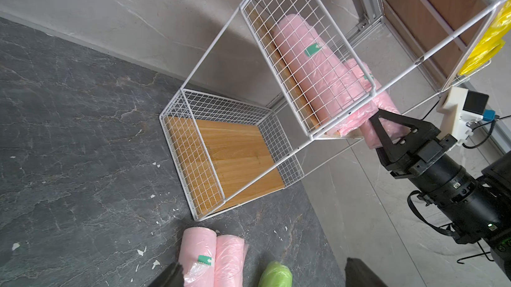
Should a gripper that must stay clear of the teal sticker seen at x=313, y=48 avoid moving right from the pink roll seen at x=199, y=240, as seen by the camera?
a. no
b. yes
b
To grab the teal sticker seen at x=313, y=48 from the side while staying clear of the pink roll seen at x=199, y=240, approach from its right or left side, camera's view?
a. right
b. left
a
If you read the image row by row starting at the top edge, which of the pink roll seen at x=199, y=240 or the teal sticker seen at x=313, y=48 comes up first?
a. the teal sticker
b. the pink roll
a
